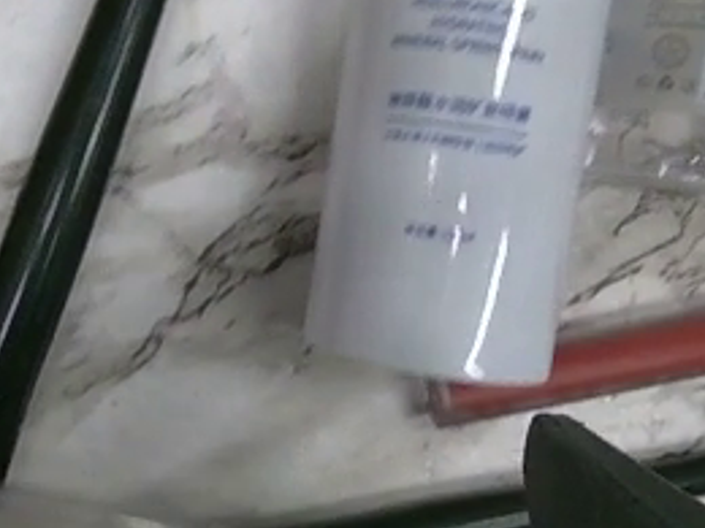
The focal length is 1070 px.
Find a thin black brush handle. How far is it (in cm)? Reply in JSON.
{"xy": [61, 196], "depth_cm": 18.6}
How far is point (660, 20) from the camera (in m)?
0.176
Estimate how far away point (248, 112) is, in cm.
20.1
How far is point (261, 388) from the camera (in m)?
0.208
